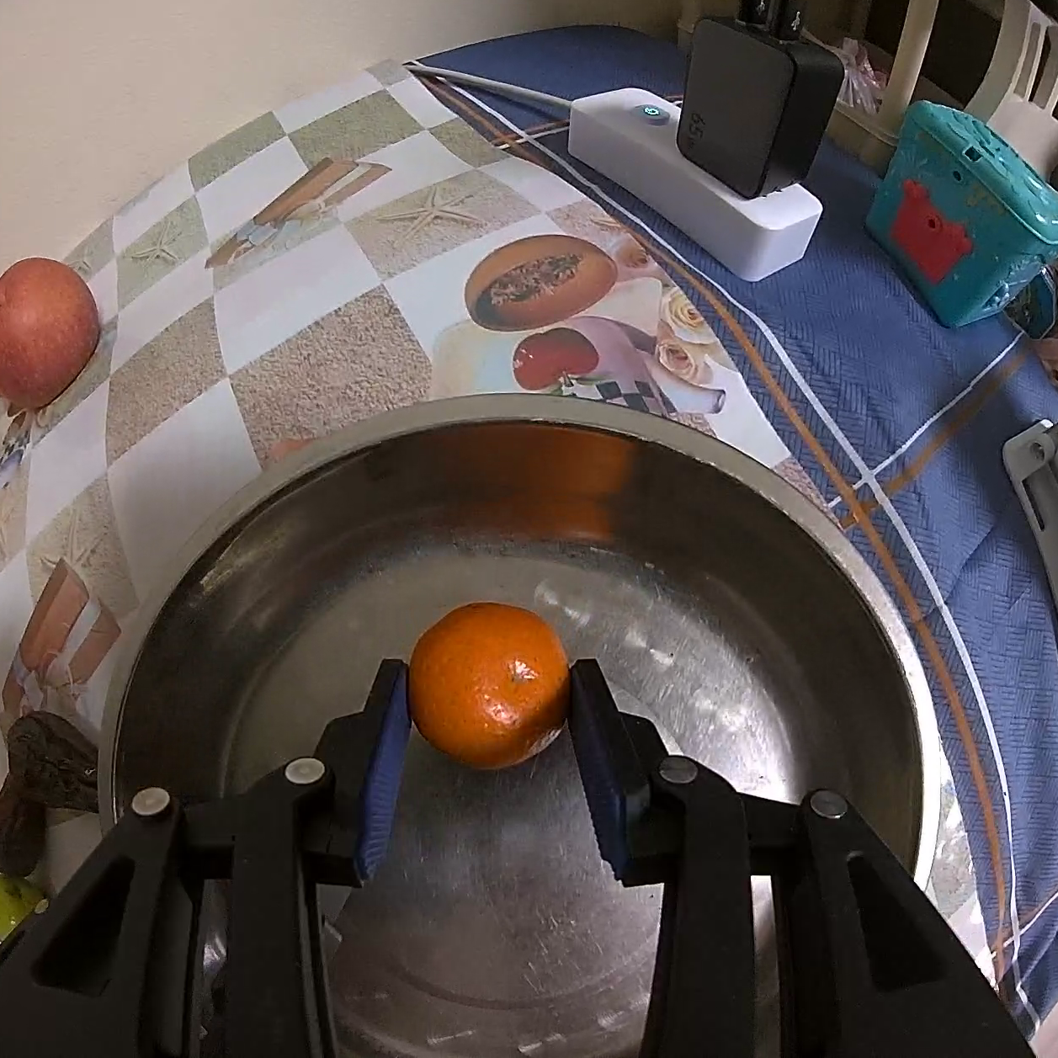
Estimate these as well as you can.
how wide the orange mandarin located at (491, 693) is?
0.035 meters
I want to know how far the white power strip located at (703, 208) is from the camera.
0.150 meters
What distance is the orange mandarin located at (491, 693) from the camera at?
0.104 meters
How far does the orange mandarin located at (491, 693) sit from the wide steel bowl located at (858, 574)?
0.089 meters
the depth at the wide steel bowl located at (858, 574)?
0.098 meters
